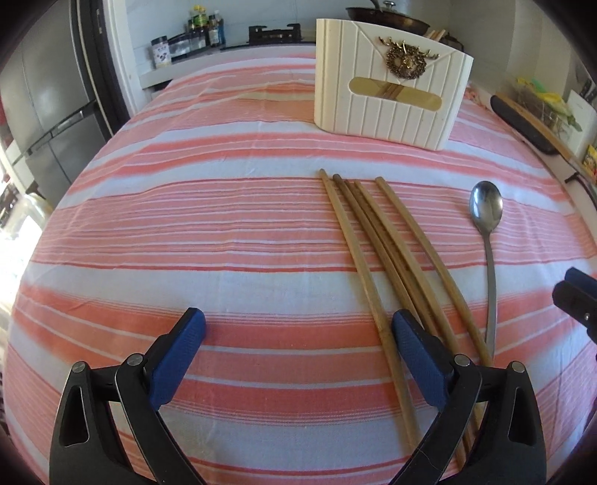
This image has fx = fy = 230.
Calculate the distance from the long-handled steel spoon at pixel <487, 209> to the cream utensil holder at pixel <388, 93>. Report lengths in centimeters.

13.6

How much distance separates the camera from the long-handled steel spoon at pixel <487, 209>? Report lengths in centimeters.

13.7

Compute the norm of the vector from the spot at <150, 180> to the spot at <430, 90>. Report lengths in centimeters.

27.8

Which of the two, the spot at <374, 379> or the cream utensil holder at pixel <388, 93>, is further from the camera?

cream utensil holder at pixel <388, 93>

